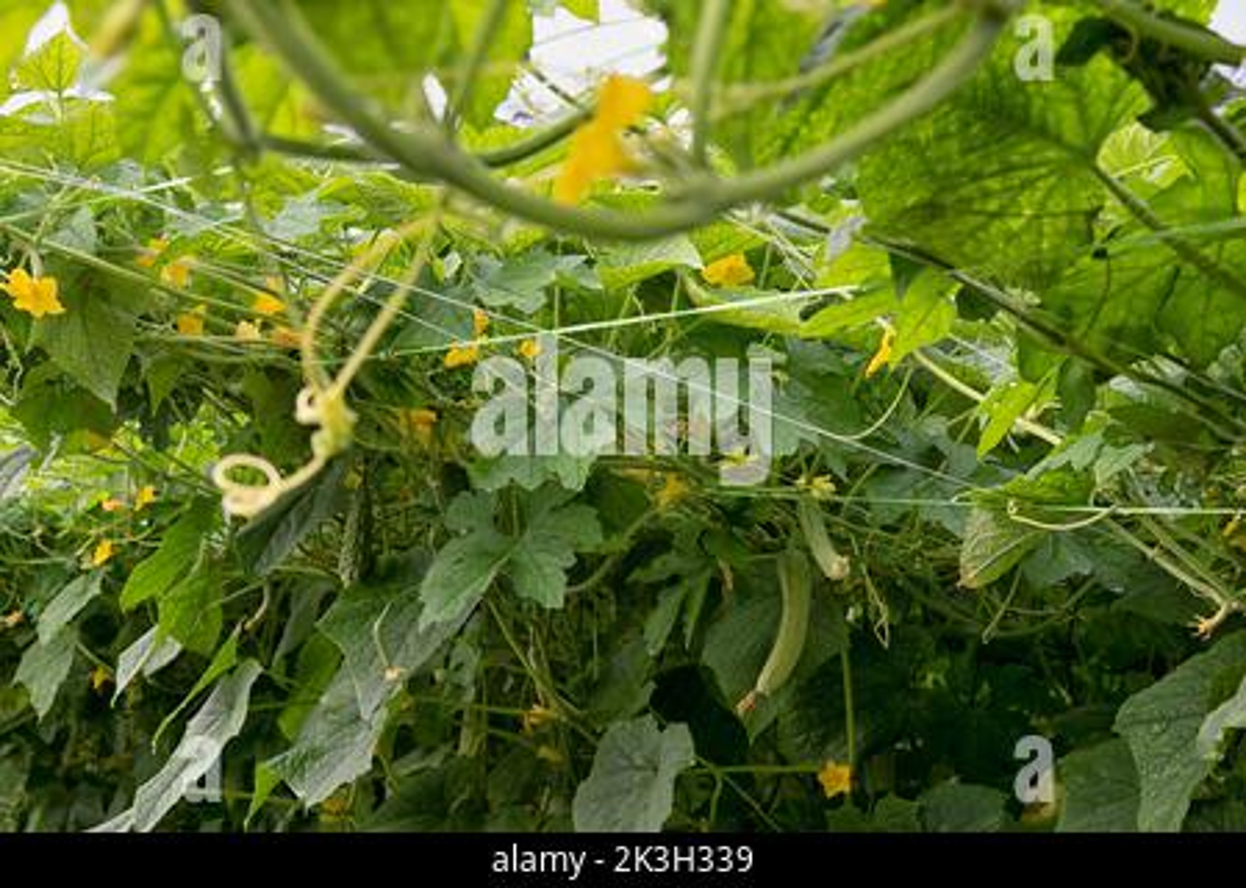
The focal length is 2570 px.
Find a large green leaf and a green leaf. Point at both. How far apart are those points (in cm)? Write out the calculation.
Large green leaf: at (634, 778), depth ≈ 216.2 cm
Green leaf: at (509, 553), depth ≈ 206.6 cm
Gap across the image ≈ 21.8 cm
Depth gap = 216.2 − 206.6 = 9.6 cm
Straight-line distance = √(gap across the image² + depth gap²) = √(21.8² + 9.6²) = 23.8 cm
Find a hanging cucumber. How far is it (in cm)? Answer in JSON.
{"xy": [786, 631], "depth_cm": 216.5}
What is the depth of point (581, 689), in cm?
240.5
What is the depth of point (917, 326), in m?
1.66
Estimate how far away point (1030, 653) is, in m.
2.45
